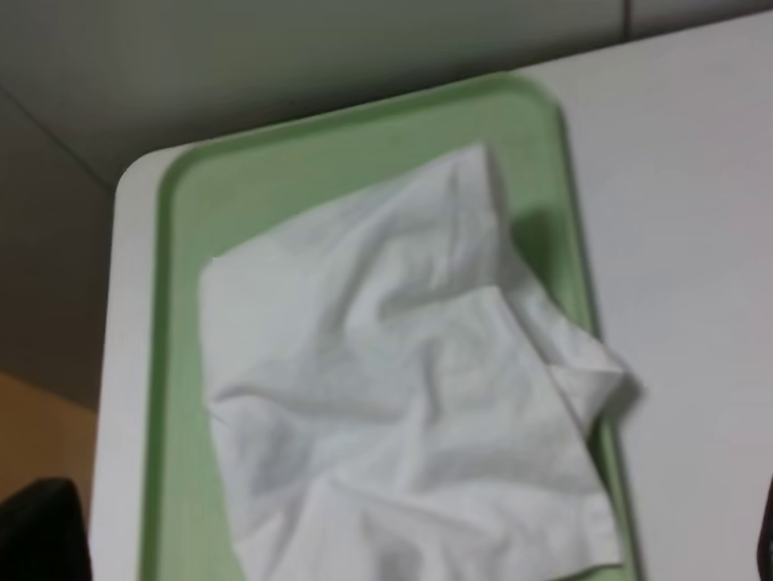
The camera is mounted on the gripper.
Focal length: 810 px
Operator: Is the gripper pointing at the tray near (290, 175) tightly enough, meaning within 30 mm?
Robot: no
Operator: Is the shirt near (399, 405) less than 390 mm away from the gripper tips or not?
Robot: yes
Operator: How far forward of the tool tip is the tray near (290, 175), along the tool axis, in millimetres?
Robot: about 426 mm
